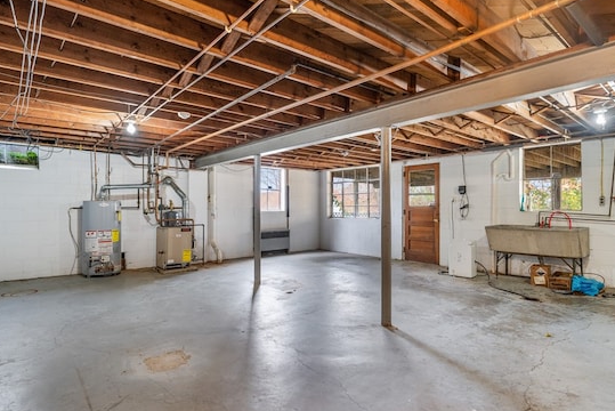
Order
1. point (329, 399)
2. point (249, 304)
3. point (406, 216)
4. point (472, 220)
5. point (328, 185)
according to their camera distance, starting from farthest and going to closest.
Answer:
point (328, 185), point (406, 216), point (472, 220), point (249, 304), point (329, 399)

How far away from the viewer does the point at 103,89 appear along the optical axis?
3.60 m

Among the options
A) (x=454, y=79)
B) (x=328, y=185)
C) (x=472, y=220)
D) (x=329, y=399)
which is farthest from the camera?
(x=328, y=185)

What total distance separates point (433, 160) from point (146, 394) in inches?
269

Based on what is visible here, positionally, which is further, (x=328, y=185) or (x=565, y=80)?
(x=328, y=185)

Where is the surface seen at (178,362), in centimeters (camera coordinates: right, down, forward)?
(-105, 128, 274)

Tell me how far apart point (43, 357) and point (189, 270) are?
3.88 metres

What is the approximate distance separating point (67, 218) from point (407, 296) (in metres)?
6.00

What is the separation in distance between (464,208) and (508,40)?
15.7 ft

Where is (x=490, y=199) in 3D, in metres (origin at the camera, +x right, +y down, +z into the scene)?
(3.45, -0.11, 6.49)

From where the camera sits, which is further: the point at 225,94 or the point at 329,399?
the point at 225,94

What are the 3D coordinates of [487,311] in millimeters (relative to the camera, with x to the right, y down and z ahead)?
(2164, 1271, 4113)

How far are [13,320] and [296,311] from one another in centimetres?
315

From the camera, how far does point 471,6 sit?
7.04 feet

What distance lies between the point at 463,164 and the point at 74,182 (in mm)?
7484

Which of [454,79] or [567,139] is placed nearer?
[454,79]

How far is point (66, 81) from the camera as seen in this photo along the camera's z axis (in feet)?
11.3

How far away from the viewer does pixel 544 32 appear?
2617 millimetres

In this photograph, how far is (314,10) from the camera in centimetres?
201

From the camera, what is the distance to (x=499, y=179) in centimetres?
642

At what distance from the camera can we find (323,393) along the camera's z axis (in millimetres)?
2293

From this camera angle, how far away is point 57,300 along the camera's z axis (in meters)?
4.50

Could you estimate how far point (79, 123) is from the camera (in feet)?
15.7
